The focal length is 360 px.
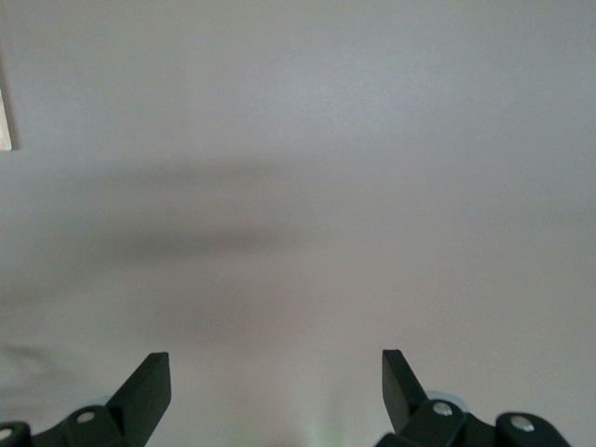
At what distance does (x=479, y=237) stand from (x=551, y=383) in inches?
12.70

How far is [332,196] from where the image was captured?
1.801 ft

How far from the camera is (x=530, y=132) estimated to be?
530mm

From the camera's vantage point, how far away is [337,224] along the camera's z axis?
561 millimetres

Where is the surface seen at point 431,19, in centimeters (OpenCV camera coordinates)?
(17.9, -28.2, 48.8)

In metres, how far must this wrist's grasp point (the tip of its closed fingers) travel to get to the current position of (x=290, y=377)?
0.511

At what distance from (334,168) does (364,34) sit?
186 mm

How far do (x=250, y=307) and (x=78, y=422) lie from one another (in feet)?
1.641

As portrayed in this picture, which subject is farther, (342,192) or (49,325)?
(49,325)

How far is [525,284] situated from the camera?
593mm

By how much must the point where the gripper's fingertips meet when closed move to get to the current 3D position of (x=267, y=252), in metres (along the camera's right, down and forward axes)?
(-0.041, -0.016, 0.406)

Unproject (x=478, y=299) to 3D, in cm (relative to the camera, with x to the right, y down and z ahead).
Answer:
(29.7, 12.4, 59.9)

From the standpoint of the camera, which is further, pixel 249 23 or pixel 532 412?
pixel 532 412

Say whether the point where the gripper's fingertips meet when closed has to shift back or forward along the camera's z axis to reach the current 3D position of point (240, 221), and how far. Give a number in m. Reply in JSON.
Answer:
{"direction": "forward", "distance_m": 0.392}

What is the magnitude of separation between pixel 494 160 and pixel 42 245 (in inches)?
27.91

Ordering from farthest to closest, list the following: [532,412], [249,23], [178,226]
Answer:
[532,412] → [178,226] → [249,23]

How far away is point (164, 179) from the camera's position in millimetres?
537

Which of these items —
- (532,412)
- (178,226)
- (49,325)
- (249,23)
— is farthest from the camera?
(532,412)

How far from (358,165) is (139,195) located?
1.091ft

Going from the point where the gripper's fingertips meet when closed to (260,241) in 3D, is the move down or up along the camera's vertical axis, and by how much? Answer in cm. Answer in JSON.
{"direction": "up", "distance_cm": 3.4}

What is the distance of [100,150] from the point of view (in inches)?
20.65

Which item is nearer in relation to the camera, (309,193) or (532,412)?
(309,193)

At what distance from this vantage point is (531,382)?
0.643m

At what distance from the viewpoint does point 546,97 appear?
0.517m

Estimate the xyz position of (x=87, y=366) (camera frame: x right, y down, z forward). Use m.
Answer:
(-0.368, 0.245, 0.617)

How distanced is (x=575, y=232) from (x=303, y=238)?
0.435 metres

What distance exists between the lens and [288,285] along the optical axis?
0.585 metres
